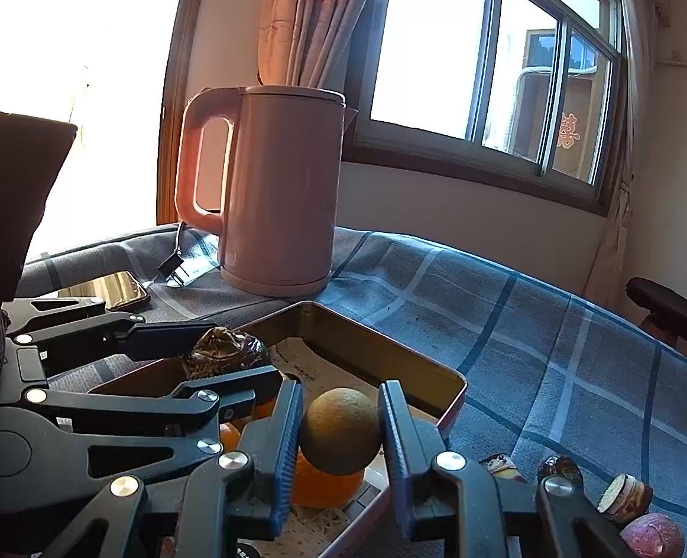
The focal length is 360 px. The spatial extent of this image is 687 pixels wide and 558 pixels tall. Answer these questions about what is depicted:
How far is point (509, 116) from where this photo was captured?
143.5 cm

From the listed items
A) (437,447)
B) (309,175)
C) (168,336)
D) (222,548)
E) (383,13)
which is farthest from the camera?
(383,13)

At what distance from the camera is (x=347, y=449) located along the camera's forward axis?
3.75 inches

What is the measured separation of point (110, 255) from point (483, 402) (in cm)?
42.8

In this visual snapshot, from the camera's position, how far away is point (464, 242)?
1475 millimetres

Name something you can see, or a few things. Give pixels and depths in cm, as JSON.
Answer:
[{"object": "tan round fruit", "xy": [340, 431], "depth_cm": 9.6}, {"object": "orange", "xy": [323, 483], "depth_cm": 15.5}]

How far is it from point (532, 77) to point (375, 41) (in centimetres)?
92.6

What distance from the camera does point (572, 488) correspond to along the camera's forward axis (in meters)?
0.060

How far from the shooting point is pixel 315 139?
35.6 centimetres

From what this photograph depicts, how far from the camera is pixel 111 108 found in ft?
2.782

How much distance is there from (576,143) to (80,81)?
2378 mm

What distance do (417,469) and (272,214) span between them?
33.3 centimetres

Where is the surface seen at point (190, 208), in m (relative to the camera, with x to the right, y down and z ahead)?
(-0.171, -0.080, 0.377)

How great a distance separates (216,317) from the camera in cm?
31.8

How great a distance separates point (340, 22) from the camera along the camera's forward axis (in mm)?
829

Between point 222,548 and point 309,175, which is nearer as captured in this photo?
point 222,548

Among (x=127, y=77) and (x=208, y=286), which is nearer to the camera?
(x=208, y=286)

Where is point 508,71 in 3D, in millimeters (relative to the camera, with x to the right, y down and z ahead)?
(745, -947, 1329)
